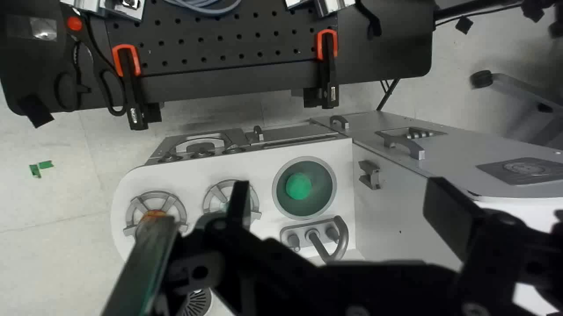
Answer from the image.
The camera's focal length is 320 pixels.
What is the distance between the camera and the sink at (x=319, y=199) (cm)? Reply in plain English.
That's 77.7cm.

depth of the spot at pixel (x=302, y=156)
(in cm) Reply in plain English.
I'd say 75.2cm.

Which one is closer up, the spot at pixel (x=143, y=72) or the spot at pixel (x=65, y=211)? Reply in plain English.
Should be the spot at pixel (x=143, y=72).

Give me the depth of the spot at pixel (x=319, y=241). (in cm) Reply in plain English.
It's about 73.1cm away.

distance camera the spot at pixel (x=542, y=272)
(in cm) Reply in plain English.
Close to 11.3cm.

Calculate the distance from the sink at (x=319, y=199) to the spot at pixel (x=302, y=156). (in cm) Reply in plain English.
Somewhere around 11.5cm.

